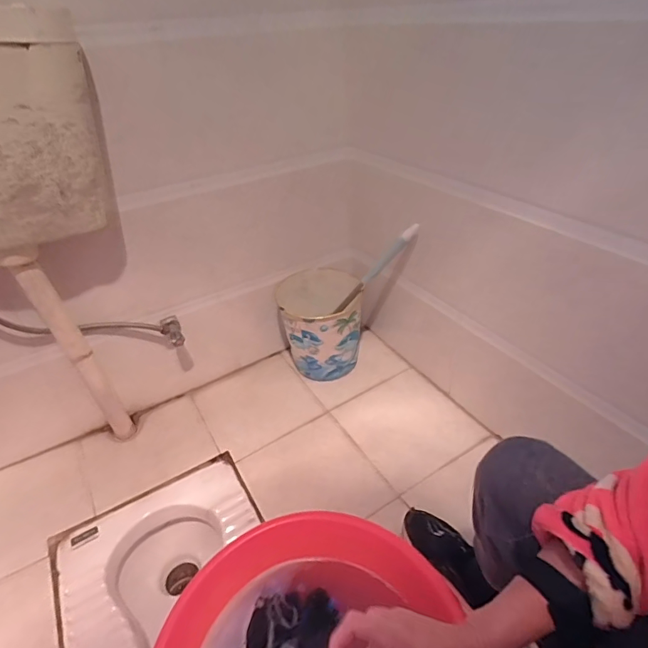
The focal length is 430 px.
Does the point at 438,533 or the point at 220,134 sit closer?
the point at 438,533

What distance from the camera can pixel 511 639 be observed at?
367 mm

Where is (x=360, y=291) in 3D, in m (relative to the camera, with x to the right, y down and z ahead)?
(0.104, -0.093, 1.225)

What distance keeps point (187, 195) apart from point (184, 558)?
3.025 ft

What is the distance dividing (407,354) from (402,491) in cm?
70.6

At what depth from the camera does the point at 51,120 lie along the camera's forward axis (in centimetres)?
72.3

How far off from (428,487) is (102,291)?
36.17 inches

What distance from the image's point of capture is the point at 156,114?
0.922 m

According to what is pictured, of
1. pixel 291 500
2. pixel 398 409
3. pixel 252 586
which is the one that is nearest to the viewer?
pixel 252 586

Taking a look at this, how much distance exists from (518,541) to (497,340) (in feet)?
2.065

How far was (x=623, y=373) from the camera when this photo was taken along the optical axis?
0.778 meters

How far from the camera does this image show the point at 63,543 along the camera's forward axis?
0.970 m

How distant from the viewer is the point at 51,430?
1.173 meters

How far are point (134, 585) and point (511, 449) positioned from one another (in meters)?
1.040

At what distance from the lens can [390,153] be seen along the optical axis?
1.133m

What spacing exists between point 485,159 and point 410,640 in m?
0.789

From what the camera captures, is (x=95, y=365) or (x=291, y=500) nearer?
(x=291, y=500)

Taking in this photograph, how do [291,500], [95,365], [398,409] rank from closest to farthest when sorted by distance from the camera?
[291,500] < [95,365] < [398,409]

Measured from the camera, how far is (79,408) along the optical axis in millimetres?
1172

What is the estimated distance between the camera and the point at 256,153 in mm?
1094

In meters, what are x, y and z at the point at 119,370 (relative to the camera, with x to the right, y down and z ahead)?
(-0.552, 0.124, 1.150)

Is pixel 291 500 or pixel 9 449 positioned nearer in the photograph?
pixel 291 500

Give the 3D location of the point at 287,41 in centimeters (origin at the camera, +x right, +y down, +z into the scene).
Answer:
(-8.5, -65.5, 98.6)
